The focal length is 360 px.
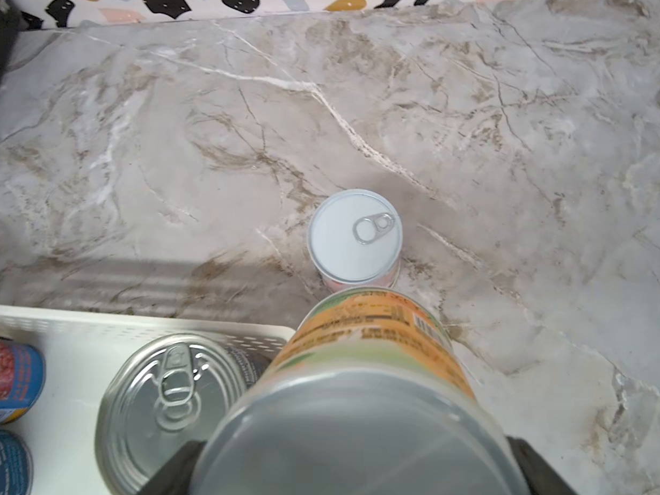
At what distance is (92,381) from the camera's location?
33.3 centimetres

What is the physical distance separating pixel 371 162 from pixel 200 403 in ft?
0.853

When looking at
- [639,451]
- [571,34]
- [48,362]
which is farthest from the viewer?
[571,34]

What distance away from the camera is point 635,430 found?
25.7 cm

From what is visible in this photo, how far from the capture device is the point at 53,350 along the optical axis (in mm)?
349

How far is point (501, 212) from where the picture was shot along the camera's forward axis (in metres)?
0.333

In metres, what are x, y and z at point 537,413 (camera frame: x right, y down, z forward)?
(0.164, 0.122, 0.272)

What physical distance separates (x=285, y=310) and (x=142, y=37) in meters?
0.396

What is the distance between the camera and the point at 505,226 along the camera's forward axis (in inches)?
12.92

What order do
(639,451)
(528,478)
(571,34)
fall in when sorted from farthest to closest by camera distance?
(571,34)
(639,451)
(528,478)

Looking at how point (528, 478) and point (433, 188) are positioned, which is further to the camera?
point (433, 188)

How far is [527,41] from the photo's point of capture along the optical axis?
0.401 metres

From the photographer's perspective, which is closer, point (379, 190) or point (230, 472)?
point (230, 472)

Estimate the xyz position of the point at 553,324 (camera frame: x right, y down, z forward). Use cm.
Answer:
(19.0, 6.1, 29.2)

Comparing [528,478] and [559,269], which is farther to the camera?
[559,269]

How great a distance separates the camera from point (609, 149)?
1.114ft

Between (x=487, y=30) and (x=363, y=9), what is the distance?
0.165m

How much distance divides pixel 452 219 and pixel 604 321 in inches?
5.91

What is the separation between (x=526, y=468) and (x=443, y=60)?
1.377ft

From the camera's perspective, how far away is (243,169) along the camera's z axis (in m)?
0.393

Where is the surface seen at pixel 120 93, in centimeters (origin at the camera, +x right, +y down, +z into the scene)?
(-24.8, -17.1, 45.7)

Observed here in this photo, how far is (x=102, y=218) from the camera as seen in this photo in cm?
39.7

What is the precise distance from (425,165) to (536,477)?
1.045 ft
